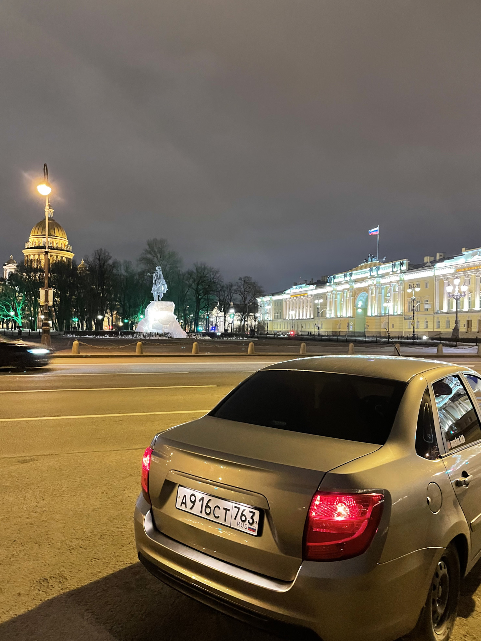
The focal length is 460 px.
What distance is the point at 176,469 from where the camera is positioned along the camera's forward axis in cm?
275

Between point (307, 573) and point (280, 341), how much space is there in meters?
61.6

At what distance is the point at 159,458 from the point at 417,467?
153 cm

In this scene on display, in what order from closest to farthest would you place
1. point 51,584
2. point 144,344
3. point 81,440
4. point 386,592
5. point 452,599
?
point 386,592
point 452,599
point 51,584
point 81,440
point 144,344

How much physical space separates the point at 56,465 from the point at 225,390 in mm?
6802

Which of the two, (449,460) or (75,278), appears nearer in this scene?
(449,460)

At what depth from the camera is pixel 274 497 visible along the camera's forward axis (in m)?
2.31

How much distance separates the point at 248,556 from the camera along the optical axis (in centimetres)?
236

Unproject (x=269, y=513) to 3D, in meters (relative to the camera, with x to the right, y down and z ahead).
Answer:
(0.15, 0.98, 2.31)

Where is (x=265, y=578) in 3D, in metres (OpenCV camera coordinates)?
(0.13, 1.29, 2.29)

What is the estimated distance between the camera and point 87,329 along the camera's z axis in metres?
78.3

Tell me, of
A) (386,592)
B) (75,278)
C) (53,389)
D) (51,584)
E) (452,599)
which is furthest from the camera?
(75,278)

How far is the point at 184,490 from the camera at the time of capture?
270 centimetres

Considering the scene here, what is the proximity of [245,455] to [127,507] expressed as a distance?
2584 millimetres

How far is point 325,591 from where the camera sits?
83.1 inches

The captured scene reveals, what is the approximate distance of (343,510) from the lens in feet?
7.18

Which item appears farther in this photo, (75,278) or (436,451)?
(75,278)

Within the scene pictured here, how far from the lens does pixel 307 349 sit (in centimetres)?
4157

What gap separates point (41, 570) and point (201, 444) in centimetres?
180

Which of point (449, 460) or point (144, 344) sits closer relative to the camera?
point (449, 460)

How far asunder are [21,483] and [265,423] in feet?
11.4

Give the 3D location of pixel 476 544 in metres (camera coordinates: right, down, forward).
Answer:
(1.55, 1.48, 3.01)

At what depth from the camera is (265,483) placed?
92.9 inches
